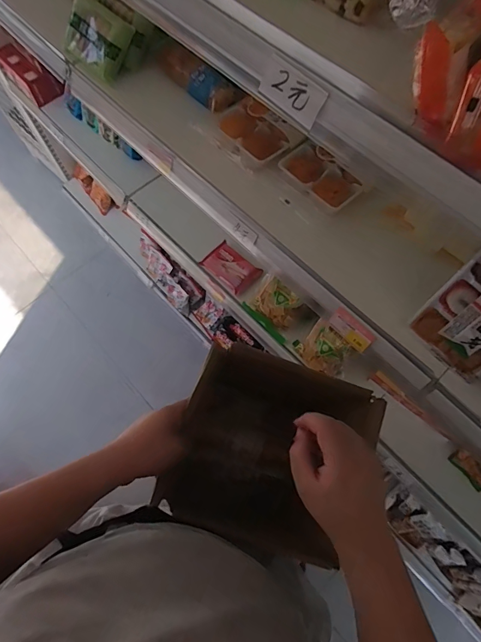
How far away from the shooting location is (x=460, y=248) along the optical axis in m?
0.586

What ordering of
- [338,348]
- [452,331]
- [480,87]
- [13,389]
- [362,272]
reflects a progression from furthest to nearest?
1. [13,389]
2. [338,348]
3. [362,272]
4. [452,331]
5. [480,87]

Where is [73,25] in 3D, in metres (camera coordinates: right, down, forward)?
(-0.330, -0.583, 0.771)

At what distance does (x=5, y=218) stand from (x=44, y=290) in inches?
17.26

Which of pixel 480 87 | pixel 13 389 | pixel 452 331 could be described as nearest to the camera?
pixel 480 87

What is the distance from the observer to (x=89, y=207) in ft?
5.922

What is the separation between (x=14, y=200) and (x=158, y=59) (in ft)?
4.670

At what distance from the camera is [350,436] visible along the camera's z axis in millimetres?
382

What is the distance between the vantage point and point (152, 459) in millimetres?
472

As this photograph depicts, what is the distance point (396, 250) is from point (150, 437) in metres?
0.453

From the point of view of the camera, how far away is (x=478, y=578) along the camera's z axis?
3.738ft

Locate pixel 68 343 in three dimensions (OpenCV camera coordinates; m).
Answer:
(-0.764, 0.101, 1.735)

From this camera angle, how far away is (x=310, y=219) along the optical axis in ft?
2.100

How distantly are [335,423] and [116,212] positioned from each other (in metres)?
1.647

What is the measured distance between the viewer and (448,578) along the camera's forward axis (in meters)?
1.240

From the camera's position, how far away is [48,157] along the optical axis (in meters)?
1.786

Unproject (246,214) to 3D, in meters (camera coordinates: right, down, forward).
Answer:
(0.010, -0.179, 0.658)

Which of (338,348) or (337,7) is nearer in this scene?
(337,7)

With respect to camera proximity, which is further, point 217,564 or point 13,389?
point 13,389

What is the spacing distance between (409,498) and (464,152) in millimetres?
1208

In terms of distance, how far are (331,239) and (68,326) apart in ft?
4.774

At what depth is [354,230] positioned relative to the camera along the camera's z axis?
0.628 metres

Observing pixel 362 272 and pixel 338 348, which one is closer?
pixel 362 272
